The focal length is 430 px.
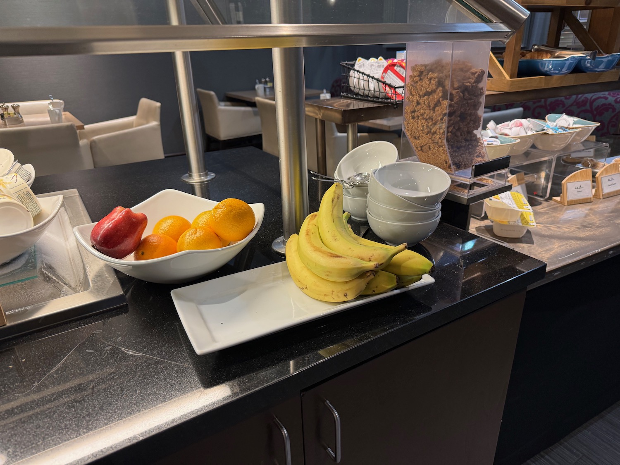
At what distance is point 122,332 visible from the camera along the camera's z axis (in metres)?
0.54

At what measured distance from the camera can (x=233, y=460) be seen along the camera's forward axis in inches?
19.4

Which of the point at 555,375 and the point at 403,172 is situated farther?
the point at 555,375

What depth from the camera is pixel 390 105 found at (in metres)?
1.30

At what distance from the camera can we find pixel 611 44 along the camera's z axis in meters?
1.27

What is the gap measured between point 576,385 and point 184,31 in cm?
126

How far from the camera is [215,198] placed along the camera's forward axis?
3.21ft

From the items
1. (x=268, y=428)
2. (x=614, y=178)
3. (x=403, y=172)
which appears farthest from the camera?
(x=614, y=178)

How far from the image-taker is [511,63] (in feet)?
3.68

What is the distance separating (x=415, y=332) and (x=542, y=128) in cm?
99

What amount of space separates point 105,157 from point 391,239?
2805mm

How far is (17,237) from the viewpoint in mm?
582

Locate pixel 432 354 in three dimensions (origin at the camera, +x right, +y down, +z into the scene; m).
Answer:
(0.18, 0.17, 0.62)

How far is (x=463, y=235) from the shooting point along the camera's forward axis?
783 mm

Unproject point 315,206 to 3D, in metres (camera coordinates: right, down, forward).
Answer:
(0.01, -0.06, 0.91)

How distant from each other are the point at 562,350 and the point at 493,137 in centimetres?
56

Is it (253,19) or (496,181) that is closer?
(253,19)

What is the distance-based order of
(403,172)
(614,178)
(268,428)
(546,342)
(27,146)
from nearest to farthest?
(268,428), (403,172), (546,342), (614,178), (27,146)

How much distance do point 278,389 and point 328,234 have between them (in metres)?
0.22

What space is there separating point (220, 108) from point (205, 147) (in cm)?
67

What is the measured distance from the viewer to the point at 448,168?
0.85 m

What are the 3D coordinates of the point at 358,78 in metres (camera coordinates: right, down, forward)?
(0.17, -0.52, 1.46)

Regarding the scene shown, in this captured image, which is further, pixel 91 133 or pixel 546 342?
pixel 91 133
